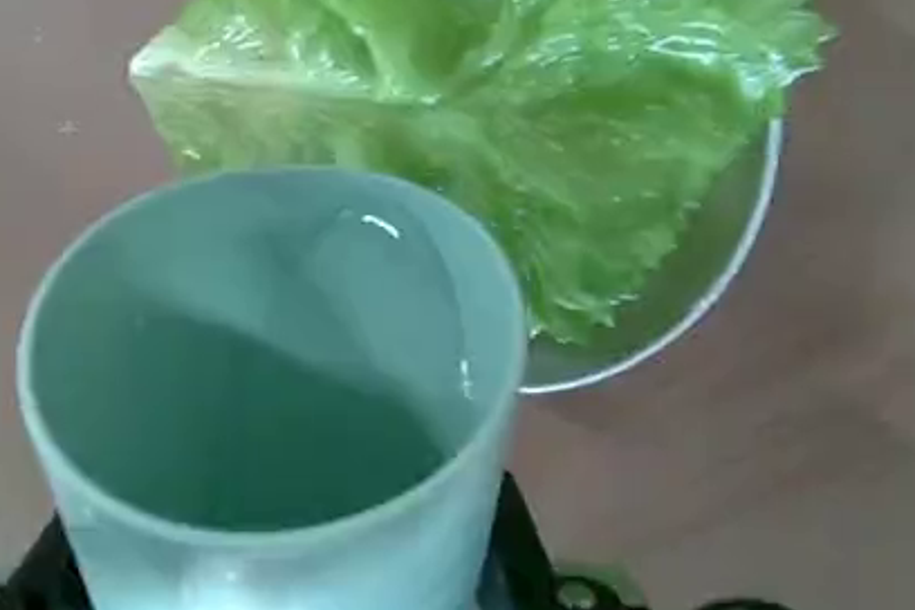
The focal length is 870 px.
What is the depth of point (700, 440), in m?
0.217
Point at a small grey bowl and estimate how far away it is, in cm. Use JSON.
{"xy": [689, 281], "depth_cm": 17.4}
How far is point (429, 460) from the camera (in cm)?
15.4
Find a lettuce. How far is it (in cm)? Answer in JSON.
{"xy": [543, 16], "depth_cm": 18.6}
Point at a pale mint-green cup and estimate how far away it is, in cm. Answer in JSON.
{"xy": [270, 359], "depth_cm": 15.9}
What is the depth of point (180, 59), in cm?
22.9
